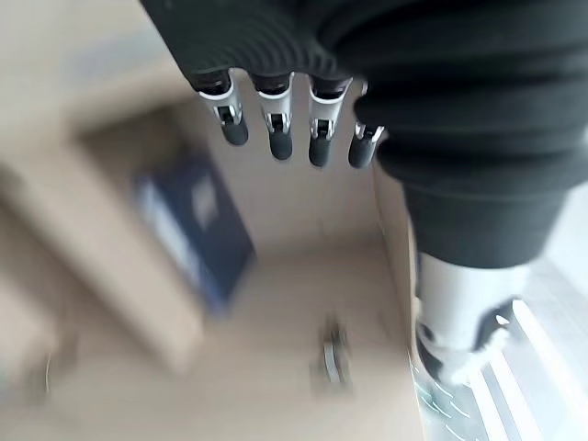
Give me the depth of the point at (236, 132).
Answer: 187 millimeters.
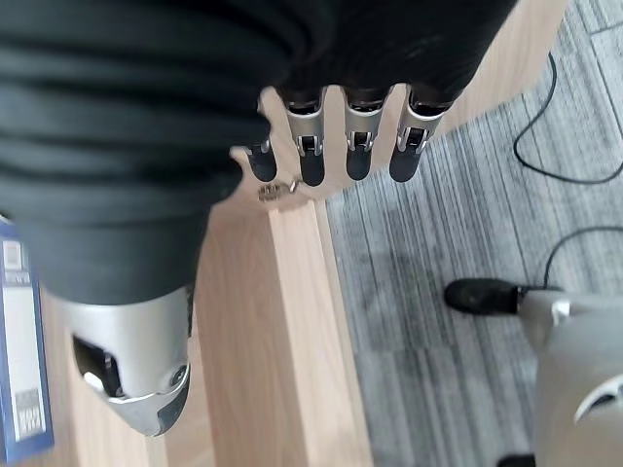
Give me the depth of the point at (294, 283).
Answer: 627 millimeters.
